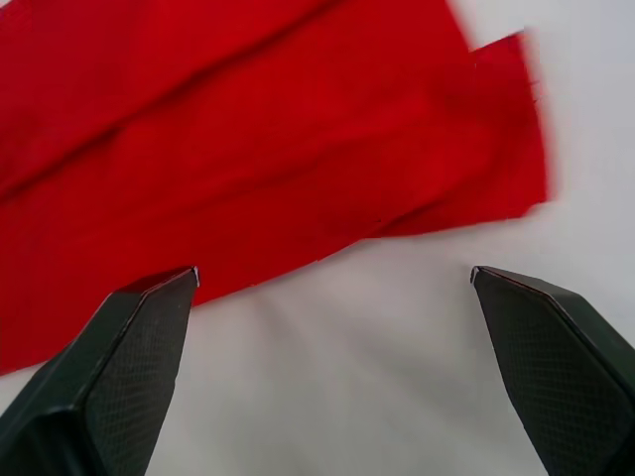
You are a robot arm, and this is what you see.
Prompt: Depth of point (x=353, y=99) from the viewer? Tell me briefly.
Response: About 11.8 cm.

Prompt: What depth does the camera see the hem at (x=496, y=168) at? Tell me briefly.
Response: Close to 10.6 cm.

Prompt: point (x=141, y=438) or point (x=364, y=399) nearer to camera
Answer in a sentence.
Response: That would be point (x=141, y=438).

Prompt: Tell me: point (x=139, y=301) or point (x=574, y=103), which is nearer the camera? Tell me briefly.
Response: Point (x=139, y=301).

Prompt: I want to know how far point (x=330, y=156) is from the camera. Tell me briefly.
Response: Roughly 12.0 cm.

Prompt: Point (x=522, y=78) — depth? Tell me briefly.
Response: Somewhere near 10.3 cm.

